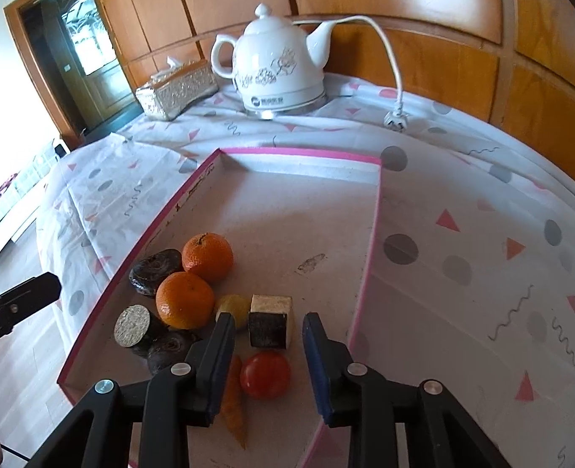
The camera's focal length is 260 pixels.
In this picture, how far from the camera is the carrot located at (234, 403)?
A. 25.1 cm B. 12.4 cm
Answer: B. 12.4 cm
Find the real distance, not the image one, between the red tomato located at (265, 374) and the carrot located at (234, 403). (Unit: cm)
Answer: 2.8 cm
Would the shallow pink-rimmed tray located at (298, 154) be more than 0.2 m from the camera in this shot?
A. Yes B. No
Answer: A. Yes
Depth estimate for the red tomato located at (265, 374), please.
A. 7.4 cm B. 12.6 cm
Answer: B. 12.6 cm
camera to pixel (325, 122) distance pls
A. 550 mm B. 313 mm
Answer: B. 313 mm
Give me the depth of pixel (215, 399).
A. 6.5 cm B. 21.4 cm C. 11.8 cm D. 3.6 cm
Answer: A. 6.5 cm
